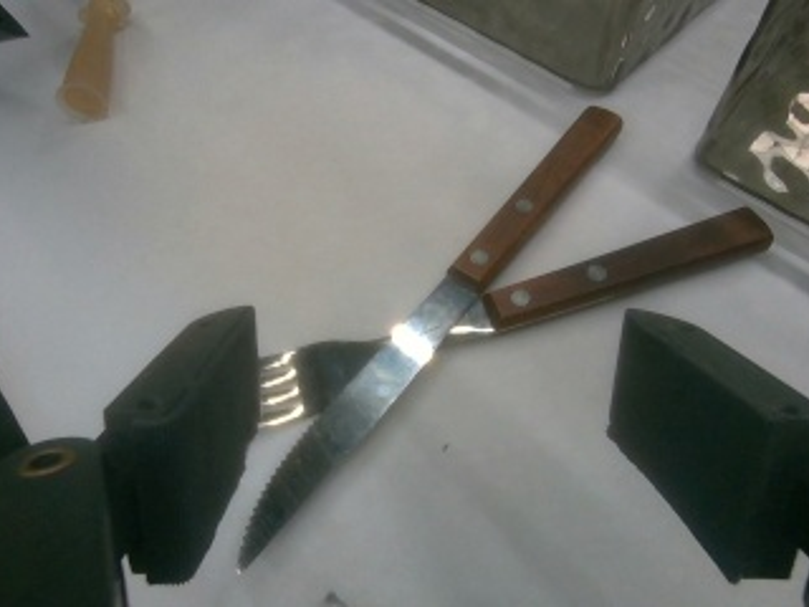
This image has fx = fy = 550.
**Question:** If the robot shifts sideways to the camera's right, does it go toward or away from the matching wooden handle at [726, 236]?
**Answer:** Toward.

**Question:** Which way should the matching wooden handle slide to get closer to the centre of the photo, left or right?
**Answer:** Left.

